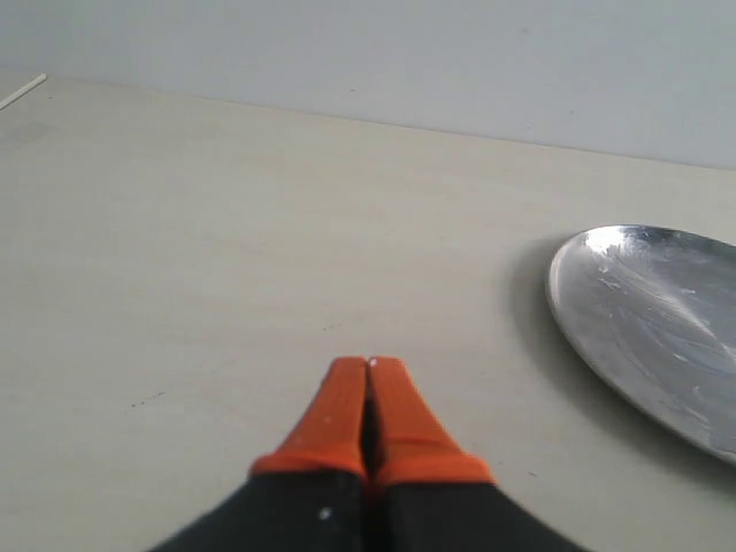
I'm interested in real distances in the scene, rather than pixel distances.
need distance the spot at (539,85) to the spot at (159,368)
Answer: 0.50 meters
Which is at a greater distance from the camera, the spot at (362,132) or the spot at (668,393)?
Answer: the spot at (362,132)
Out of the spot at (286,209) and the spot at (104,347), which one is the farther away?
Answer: the spot at (286,209)
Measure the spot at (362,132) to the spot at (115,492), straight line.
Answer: 0.45 meters
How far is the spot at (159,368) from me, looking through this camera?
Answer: 0.33 meters
